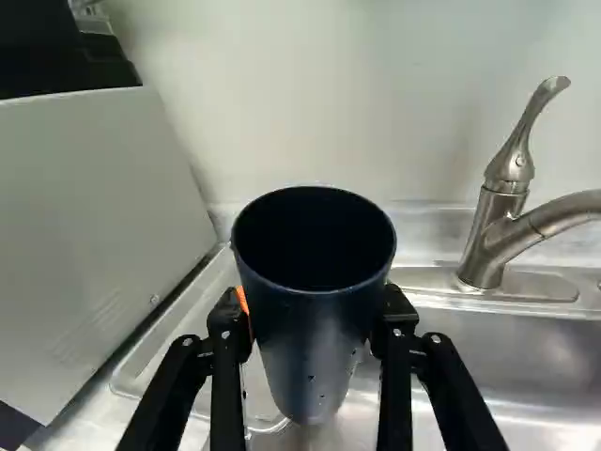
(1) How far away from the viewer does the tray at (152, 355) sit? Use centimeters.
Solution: 31.2 centimeters
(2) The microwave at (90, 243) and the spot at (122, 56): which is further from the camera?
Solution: The spot at (122, 56)
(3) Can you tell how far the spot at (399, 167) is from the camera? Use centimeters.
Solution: 38.6 centimeters
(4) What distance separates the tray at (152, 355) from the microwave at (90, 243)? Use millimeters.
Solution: 171 millimeters
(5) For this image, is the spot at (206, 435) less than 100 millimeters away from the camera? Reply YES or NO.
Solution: NO
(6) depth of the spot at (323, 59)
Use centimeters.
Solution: 33.0 centimeters
